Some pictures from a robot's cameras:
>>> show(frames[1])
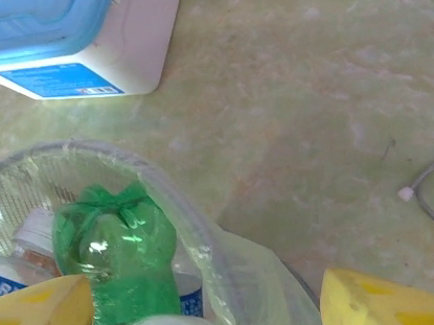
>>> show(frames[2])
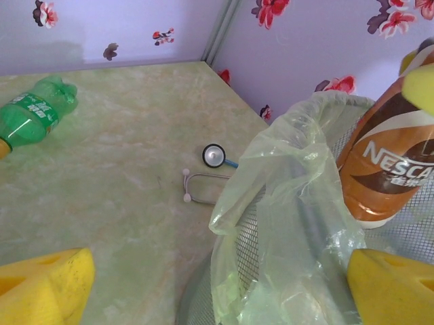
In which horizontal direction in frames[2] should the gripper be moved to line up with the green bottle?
left
